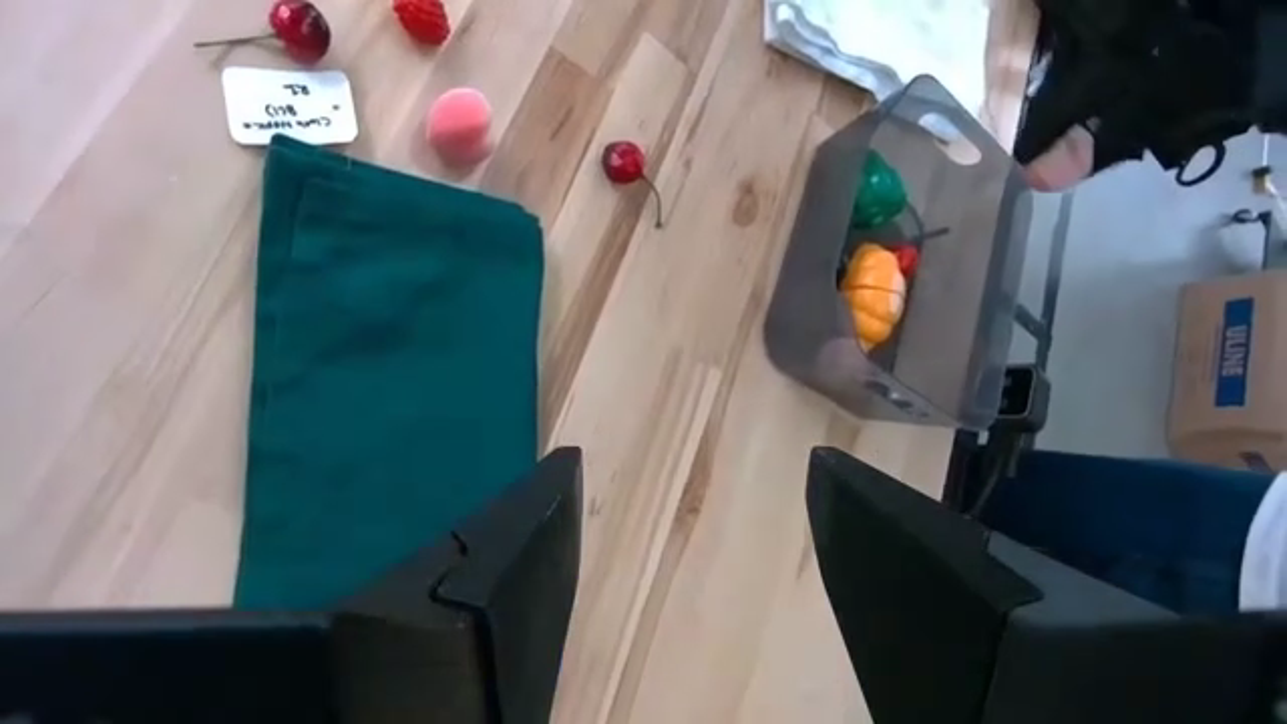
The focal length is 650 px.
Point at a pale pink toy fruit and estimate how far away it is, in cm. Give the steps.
Position in the image: (457, 123)
Opposite edges: (456, 89), (460, 163)
Span in pixels = √((460 - 456)² + (163 - 89)²) = 74 px
Actual span ≈ 3.3 cm
Distance from the camera = focal length × actual span / span in pixels = 650 × 3.3 / 74 = 29.0 cm
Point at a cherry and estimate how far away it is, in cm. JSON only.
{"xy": [624, 161], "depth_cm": 35.9}
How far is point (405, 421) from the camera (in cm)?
29.3
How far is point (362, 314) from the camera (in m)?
0.285
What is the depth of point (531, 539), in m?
0.073
